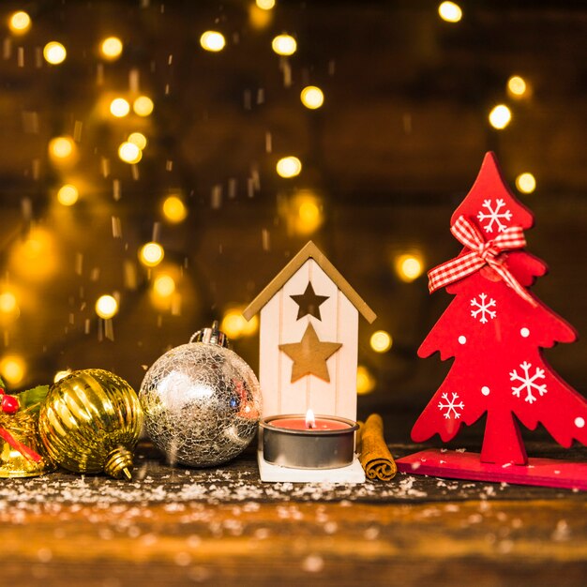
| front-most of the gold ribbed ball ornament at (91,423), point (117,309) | the gold ribbed ball ornament at (91,423) |
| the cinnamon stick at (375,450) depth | 46.7 cm |
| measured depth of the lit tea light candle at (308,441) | 45.5 cm |
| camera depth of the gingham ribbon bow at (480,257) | 46.4 cm |
